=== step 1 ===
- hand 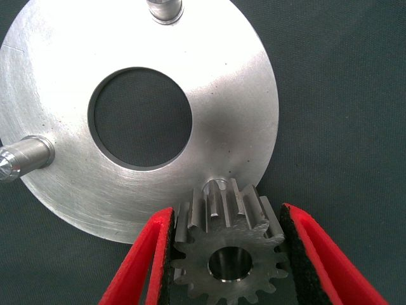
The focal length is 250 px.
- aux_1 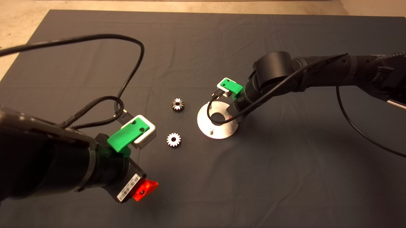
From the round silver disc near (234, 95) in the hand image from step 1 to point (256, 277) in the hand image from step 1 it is 0.079 m.
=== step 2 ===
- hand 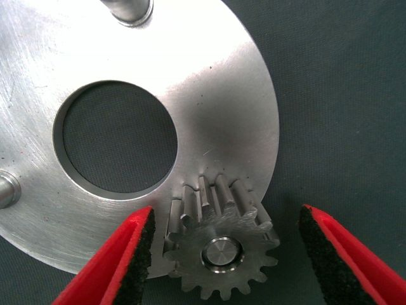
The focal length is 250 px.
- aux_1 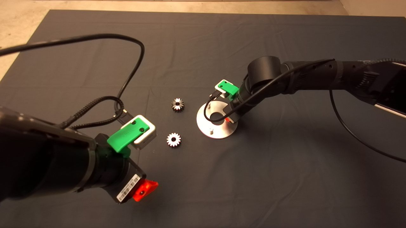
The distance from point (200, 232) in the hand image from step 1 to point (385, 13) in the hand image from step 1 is 0.138 m.
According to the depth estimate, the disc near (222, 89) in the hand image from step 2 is 0.098 m from the camera.
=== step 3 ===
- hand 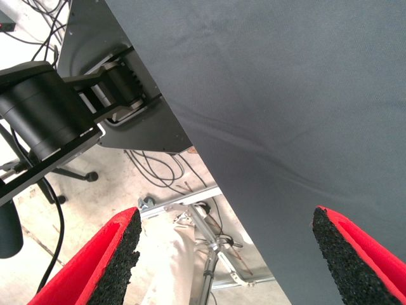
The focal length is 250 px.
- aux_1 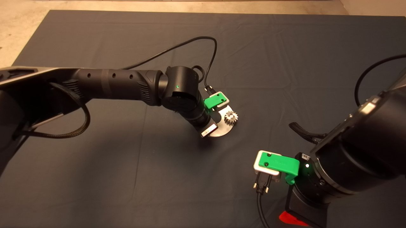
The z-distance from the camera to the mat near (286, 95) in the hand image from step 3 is 0.202 m.
